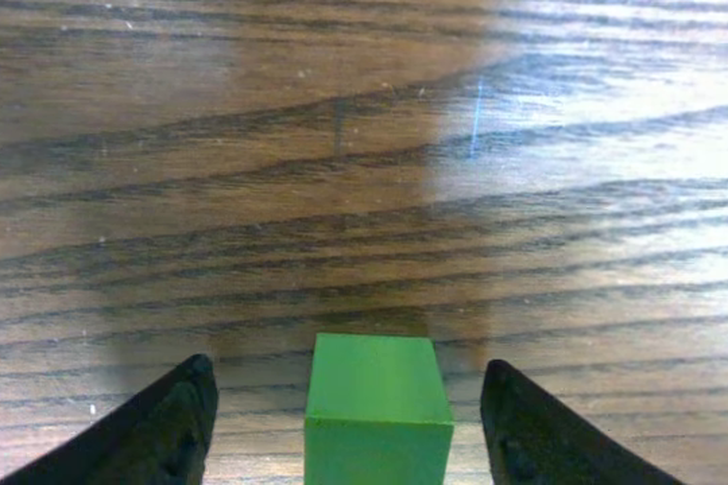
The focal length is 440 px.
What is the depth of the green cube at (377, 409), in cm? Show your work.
Actual size ≈ 2.6 cm
Opposite edges: (306, 409), (449, 409)
Apparent size = 449 - 306 = 143 px
Distance from the camera = focal length × actual size / apparent size = 440 × 2.6 / 143 = 8.0 cm
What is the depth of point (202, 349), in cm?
10.0
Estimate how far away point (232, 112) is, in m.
0.082
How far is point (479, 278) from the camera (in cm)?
9.4
